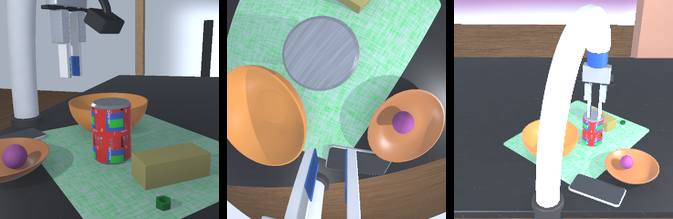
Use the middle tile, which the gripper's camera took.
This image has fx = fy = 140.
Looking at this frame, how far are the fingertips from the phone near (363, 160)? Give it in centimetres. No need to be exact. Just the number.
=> 22
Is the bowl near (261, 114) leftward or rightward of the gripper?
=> left
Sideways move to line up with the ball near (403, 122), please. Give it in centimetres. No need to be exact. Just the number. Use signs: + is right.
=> 11
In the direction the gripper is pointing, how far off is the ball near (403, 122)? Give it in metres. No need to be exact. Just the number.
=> 0.11
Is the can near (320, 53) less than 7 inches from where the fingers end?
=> yes
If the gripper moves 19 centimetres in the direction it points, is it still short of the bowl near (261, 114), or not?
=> no
